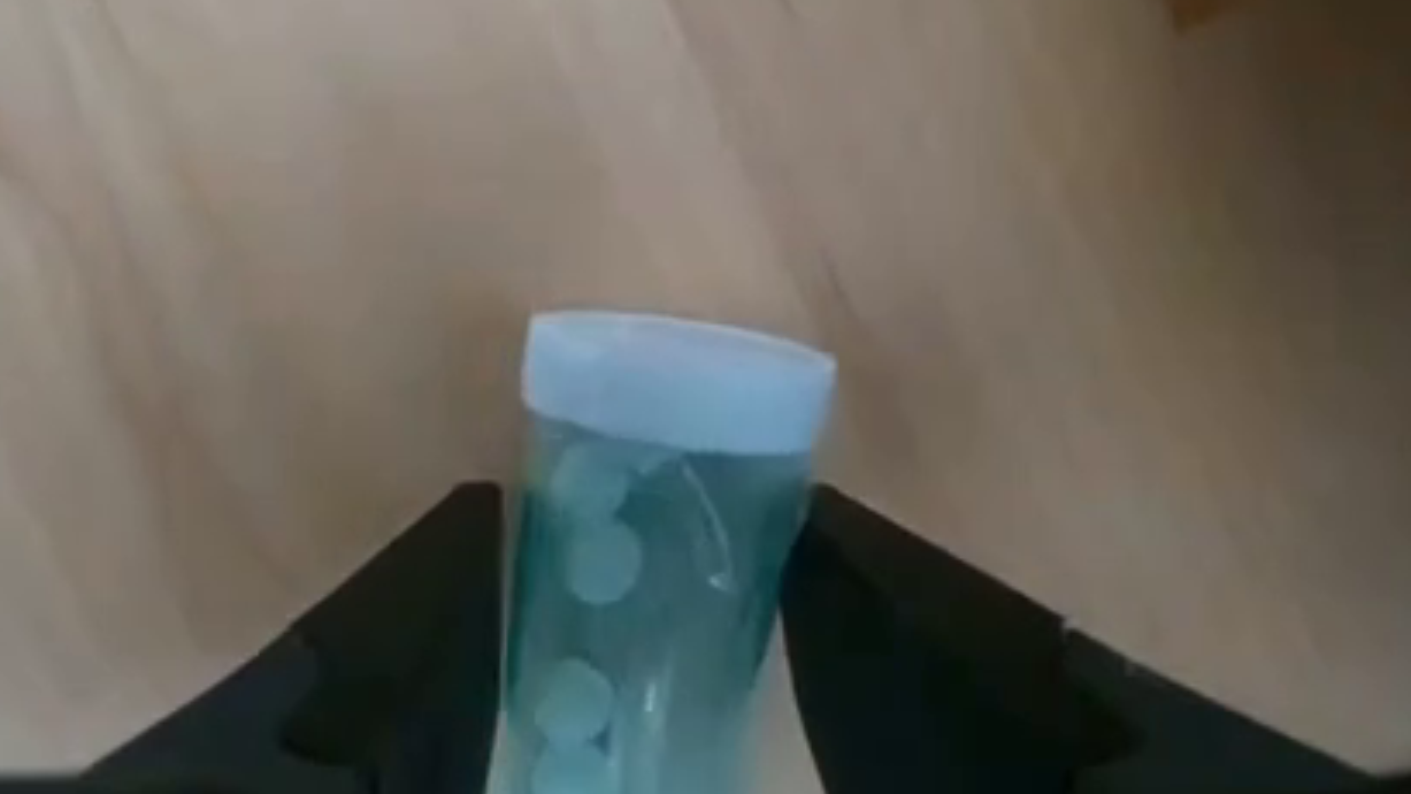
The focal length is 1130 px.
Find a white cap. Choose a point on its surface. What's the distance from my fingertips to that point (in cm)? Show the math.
Where the fingertips would meet: pixel (660, 534), depth ≈ 10.9 cm
White cap: pixel (705, 388), depth ≈ 8.5 cm
Ahead = object depth - fingertip depth = 8.5 - 10.9 = -2.4 cm
Right of the fingertips ≈ 0.1 cm
Down from the fingertips ≈ -1.5 cm
Straight-line distance = √(ahead² + right² + down²) = √((-2.4)² + 0.1² + (-1.5)²) = 2.8 cm
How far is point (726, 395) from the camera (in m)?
0.085
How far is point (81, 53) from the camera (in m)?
0.101
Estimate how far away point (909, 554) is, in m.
0.088
